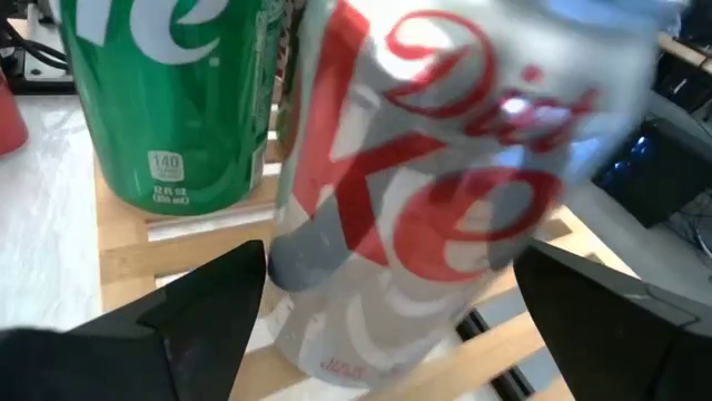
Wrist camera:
the silver Diet Coke can @ <433, 191> range from camera	66 mm
the slats @ <200, 250> distance from lens	143 mm
the silver Diet Coke can @ <433, 191> to the slats @ <200, 250> straight line	109 mm
distance from the spot at <209, 81> to the spot at <423, 336>	93 mm
